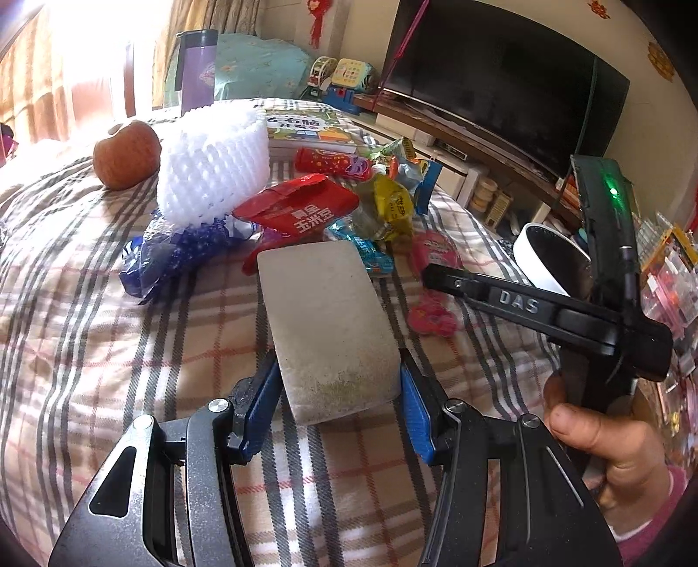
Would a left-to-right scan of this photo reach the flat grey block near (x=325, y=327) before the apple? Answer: No
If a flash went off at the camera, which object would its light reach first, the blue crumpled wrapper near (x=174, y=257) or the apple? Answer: The blue crumpled wrapper
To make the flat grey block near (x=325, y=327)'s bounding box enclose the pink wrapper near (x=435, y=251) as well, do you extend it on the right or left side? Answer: Right
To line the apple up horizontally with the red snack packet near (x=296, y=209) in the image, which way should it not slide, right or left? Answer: Left
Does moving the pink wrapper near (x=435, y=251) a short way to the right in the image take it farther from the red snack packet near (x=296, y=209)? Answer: Yes
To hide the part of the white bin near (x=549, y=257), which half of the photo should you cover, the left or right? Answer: Right
